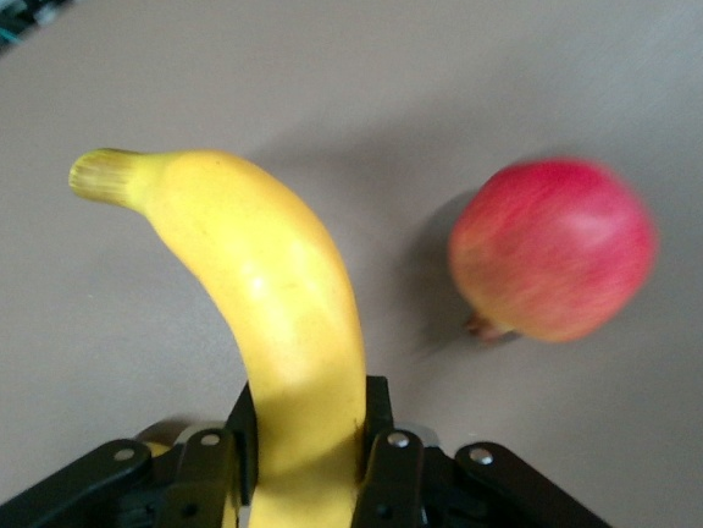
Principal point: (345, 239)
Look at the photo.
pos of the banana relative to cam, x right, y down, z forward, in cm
(-2.4, 0.1, 12.3)
